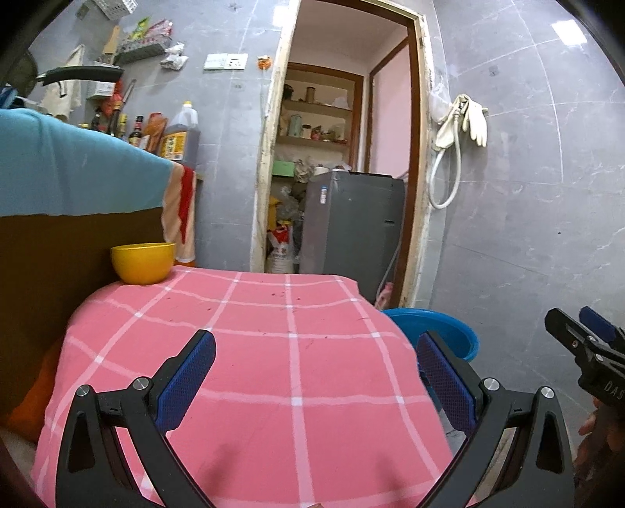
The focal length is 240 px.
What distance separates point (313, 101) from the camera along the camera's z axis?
1.90m

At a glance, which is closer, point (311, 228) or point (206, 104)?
point (206, 104)

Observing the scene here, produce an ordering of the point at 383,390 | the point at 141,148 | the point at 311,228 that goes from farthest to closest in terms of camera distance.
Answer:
the point at 311,228
the point at 141,148
the point at 383,390

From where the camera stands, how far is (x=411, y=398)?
0.21 metres

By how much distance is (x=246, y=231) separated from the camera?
867 millimetres

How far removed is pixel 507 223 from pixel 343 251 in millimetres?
891

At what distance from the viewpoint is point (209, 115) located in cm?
71.6

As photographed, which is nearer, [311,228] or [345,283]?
[345,283]

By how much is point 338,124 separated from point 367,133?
0.36 meters

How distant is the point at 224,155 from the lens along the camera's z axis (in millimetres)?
774

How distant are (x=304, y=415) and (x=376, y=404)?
0.07 meters

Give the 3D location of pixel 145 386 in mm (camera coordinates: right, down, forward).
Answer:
(-59, 43, 60)

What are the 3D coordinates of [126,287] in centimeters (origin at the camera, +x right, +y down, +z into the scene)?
(-29.8, 3.8, 29.5)

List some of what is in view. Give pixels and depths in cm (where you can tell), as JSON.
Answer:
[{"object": "yellow bowl", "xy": [143, 263], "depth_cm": 32.8}, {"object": "pink checked cloth", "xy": [274, 352], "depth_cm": 24.3}, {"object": "blue cloth", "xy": [70, 168]}]

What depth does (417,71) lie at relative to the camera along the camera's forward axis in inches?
34.36

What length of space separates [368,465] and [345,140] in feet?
7.88

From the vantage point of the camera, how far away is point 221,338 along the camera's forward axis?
25.3 cm

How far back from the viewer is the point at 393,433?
15.9 cm
